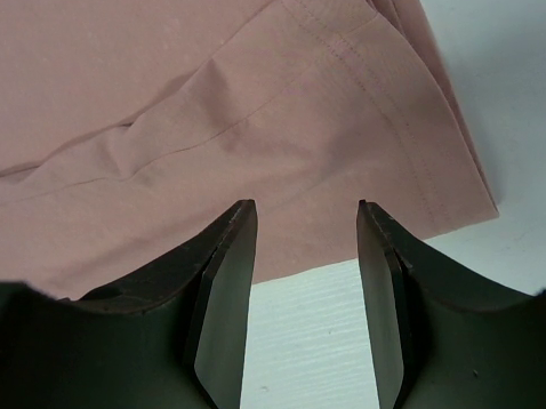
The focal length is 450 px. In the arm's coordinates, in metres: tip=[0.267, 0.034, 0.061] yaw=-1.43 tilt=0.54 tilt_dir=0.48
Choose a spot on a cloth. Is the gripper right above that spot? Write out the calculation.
Cloth: pixel (173, 47)
Where the gripper would land: (332, 149)
Gap right in the picture ~ -0.075 m
Gap up in the picture ~ 0.044 m
Picture right, in the arm's axes = (cos(yaw), sin(yaw)) = (cos(-1.43), sin(-1.43)) = (0.140, -0.990)
Picture up, in the arm's axes = (-sin(yaw), cos(yaw)) = (0.990, 0.140)
Move = gap right * picture right + gap up * picture up = -0.075 * (0.140, -0.990) + 0.044 * (0.990, 0.140) = (0.033, 0.080) m
New position = tip + move = (0.267, 0.034) + (0.033, 0.080) = (0.300, 0.114) m
Length of the move = sqrt(0.033**2 + 0.080**2) = 0.087 m
Lined up (within 0.02 m)? 0.087 >= 0.02, so no
